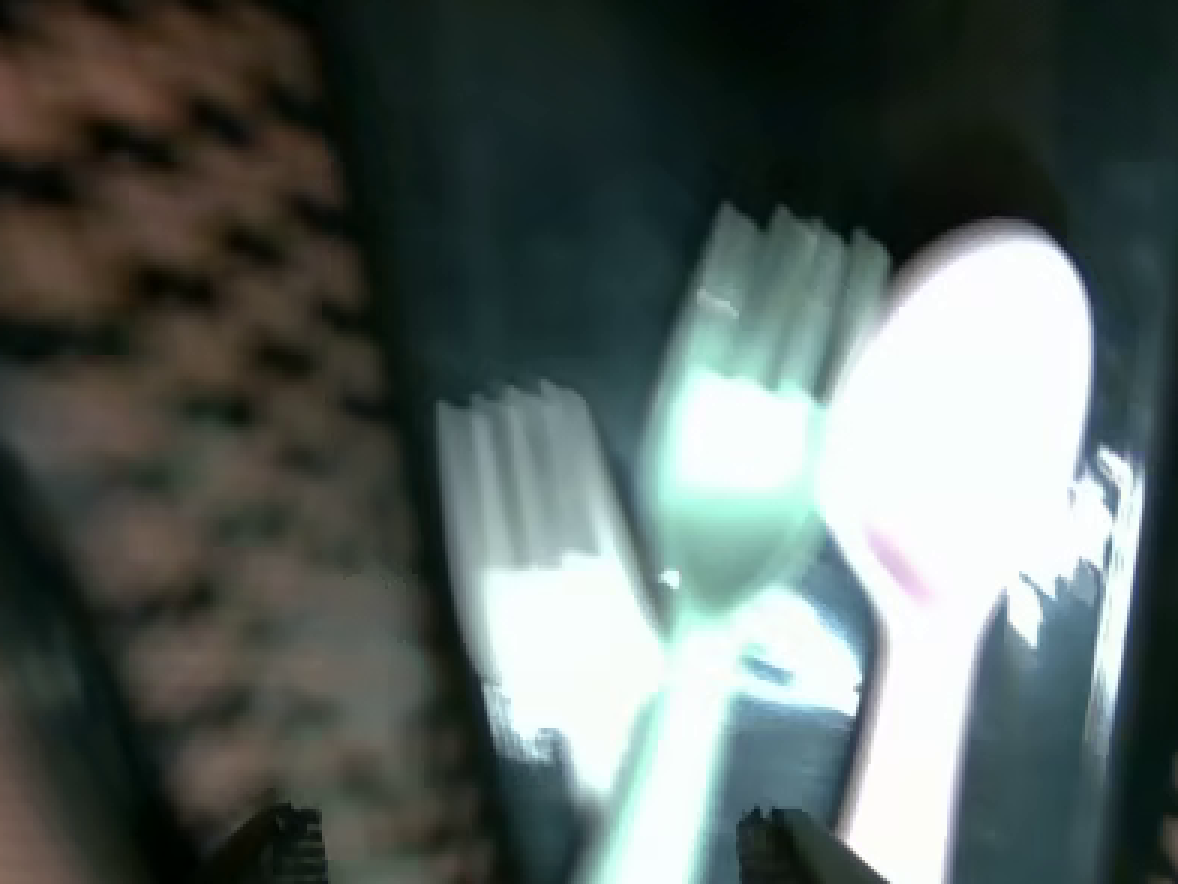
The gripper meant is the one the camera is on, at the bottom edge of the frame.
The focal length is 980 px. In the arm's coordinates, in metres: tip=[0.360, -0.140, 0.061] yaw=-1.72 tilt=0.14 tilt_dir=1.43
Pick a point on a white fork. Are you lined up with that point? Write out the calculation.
White fork: pixel (551, 599)
Where the gripper would land: (575, 538)
Error right in the picture ≈ -0.004 m
Error up in the picture ≈ -0.012 m
Picture right, in the arm's axes = (cos(yaw), sin(yaw)) = (cos(-1.72), sin(-1.72)) = (-0.149, -0.989)
Picture up, in the arm's axes = (-sin(yaw), cos(yaw)) = (0.989, -0.149)
Move = error right · picture right + error up · picture up = -0.004 · (-0.149, -0.989) + (-0.012) · (0.989, -0.149) = (-0.011, 0.006) m
Target = tip + move = (0.360, -0.140) + (-0.011, 0.006) = (0.349, -0.134) m
Length of the move = √((-0.011)² + 0.006²) = 0.013 m
Lined up (within 0.02 m)? 0.013 < 0.02, so yes
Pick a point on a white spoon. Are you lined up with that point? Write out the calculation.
White spoon: pixel (957, 410)
Where the gripper would land: (575, 538)
Error right in the picture ≈ 0.052 m
Error up in the picture ≈ 0.026 m
Picture right, in the arm's axes = (cos(yaw), sin(yaw)) = (cos(-1.72), sin(-1.72)) = (-0.149, -0.989)
Picture up, in the arm's axes = (-sin(yaw), cos(yaw)) = (0.989, -0.149)
Move = error right · picture right + error up · picture up = 0.052 · (-0.149, -0.989) + 0.026 · (0.989, -0.149) = (0.018, -0.055) m
Target = tip + move = (0.360, -0.140) + (0.018, -0.055) = (0.378, -0.195) m
Length of the move = √(0.018² + (-0.055)²) = 0.058 m
Lined up (within 0.02 m)? 0.058 ≥ 0.02, so no
